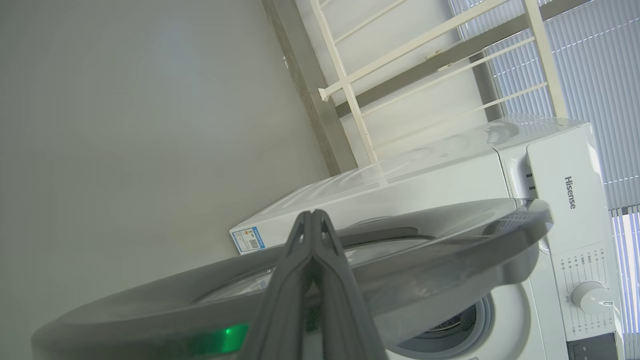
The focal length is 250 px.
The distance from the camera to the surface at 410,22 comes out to 94.2cm.
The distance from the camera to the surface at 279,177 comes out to 97.3cm.
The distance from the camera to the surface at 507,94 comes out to 97.4cm.
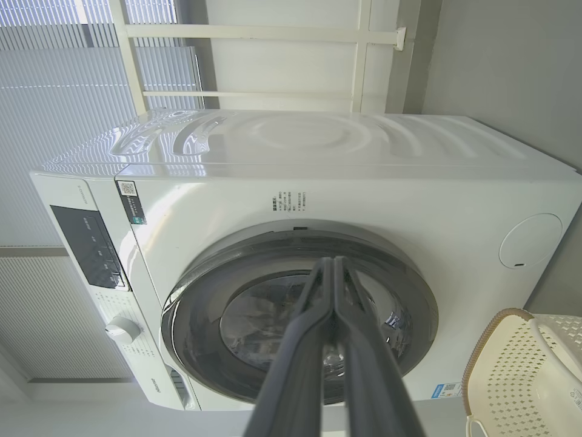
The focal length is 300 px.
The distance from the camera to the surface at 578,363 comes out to 28.6cm.
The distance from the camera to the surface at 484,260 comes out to 43.2cm.
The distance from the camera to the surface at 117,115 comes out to 118.4cm.
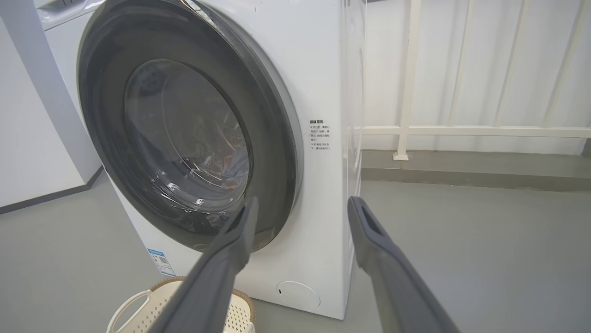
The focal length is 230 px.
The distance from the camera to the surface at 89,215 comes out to 108.2cm.
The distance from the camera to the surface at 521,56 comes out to 82.2cm.
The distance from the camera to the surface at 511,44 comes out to 81.6cm.
